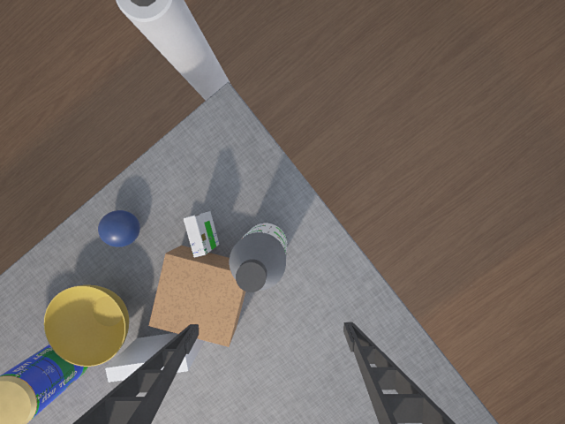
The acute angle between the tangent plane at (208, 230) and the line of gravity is 0 degrees.
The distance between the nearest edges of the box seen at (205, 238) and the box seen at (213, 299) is 0.9 centimeters.
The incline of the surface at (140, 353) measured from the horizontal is 90 degrees.
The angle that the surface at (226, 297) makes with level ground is 0 degrees.
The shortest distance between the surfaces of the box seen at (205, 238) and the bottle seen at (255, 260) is 4.4 centimeters.
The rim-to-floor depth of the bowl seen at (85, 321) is 5.4 centimeters.
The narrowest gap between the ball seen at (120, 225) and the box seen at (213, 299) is 6.2 centimeters.
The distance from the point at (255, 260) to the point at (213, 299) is 16.3 centimeters.
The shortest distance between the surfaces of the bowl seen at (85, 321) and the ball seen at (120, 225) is 6.2 centimeters.
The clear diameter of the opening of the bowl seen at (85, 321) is 12.1 centimeters.
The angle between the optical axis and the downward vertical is 5 degrees.
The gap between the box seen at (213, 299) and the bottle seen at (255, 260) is 0.9 centimeters.
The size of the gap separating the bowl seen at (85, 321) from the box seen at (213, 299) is 3.6 centimeters.
